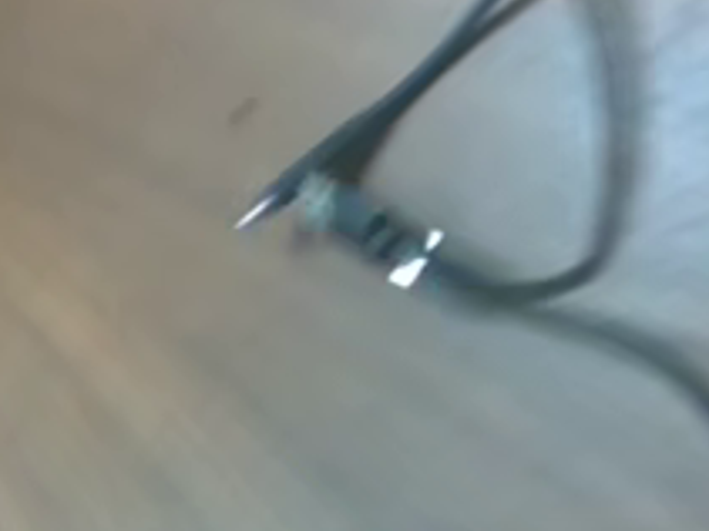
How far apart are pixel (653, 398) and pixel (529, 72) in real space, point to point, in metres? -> 0.081 metres
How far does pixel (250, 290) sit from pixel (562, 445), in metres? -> 0.108 metres
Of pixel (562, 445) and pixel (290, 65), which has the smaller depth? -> pixel (562, 445)
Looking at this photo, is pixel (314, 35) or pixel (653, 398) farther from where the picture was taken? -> pixel (314, 35)
